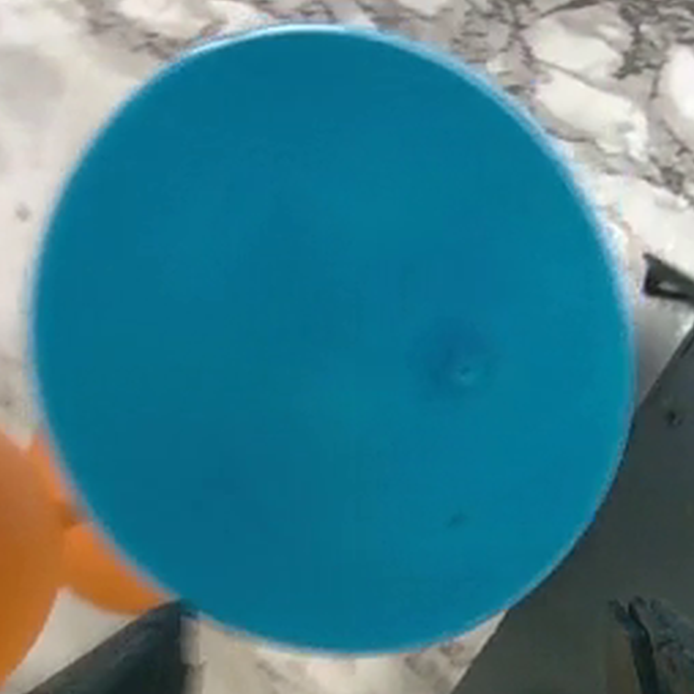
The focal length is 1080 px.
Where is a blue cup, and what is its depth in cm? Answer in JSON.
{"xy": [329, 321], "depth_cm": 18.2}
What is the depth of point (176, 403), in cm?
16.7
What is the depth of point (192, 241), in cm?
16.3
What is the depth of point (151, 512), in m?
0.156
